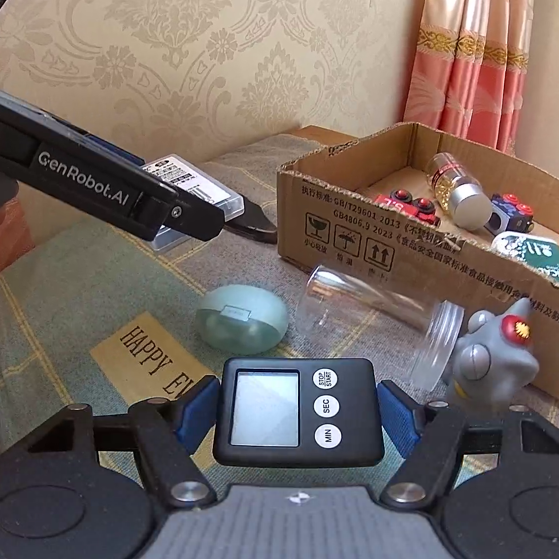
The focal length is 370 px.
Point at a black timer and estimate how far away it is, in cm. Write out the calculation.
Pixel: (285, 412)
Endpoints: (218, 412), (380, 413)
Size in the image = √((380 − 218)² + (413 − 412)²) = 162 px
True size ≈ 5.7 cm
Distance from the camera = focal length × true size ÷ size in the image = 370 × 5.7 ÷ 162 = 13.0 cm
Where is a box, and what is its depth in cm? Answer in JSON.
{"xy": [329, 188], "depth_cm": 22.9}
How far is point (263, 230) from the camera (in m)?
0.313
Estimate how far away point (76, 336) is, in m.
0.232
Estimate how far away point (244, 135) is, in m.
0.489
